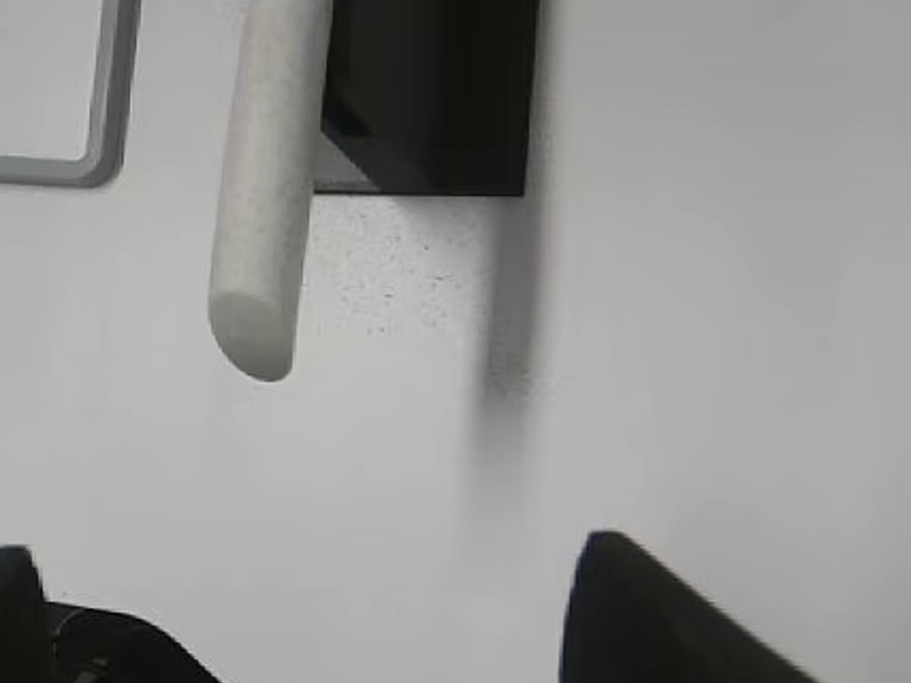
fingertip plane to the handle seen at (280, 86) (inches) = 5
